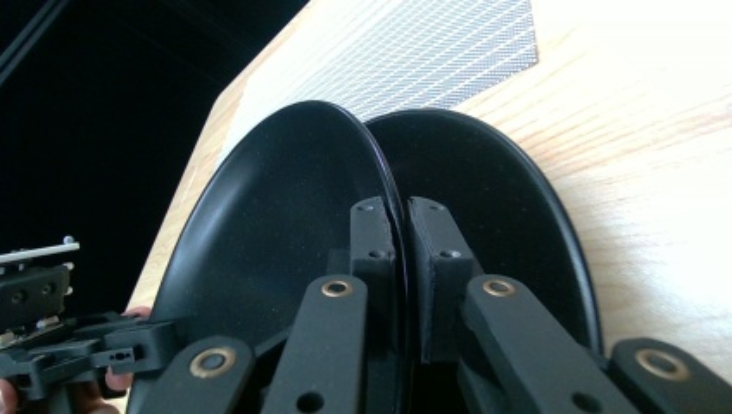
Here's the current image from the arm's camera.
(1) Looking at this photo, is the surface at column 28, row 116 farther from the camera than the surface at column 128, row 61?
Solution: no
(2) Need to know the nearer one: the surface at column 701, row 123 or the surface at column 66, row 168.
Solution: the surface at column 701, row 123
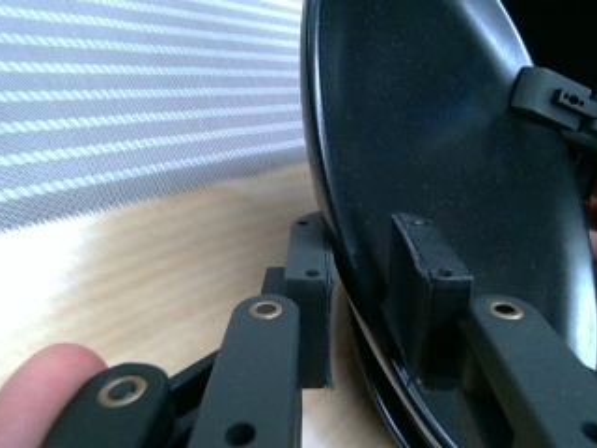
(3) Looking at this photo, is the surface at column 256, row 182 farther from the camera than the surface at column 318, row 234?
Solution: yes
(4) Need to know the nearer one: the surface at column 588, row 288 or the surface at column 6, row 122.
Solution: the surface at column 6, row 122
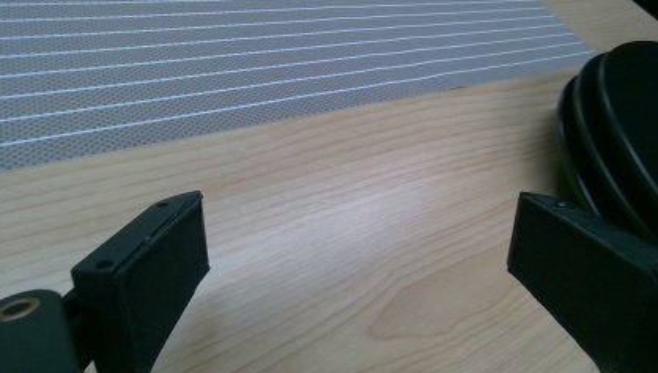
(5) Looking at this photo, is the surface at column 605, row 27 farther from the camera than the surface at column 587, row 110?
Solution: yes
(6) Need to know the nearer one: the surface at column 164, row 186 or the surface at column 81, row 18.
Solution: the surface at column 164, row 186
